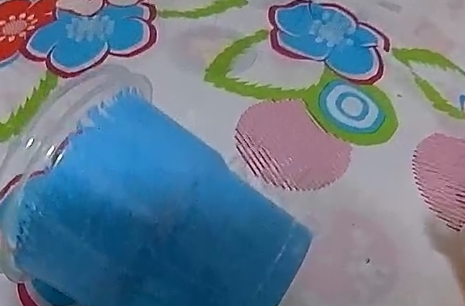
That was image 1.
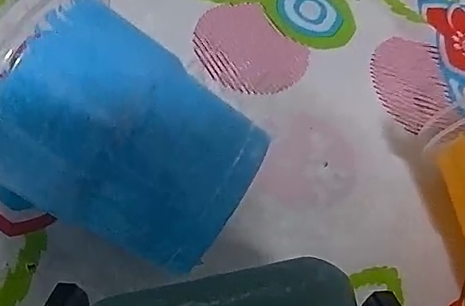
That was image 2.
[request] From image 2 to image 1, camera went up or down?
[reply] up
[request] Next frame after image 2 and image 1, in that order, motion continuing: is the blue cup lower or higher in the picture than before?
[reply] lower
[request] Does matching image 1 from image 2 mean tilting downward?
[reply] no
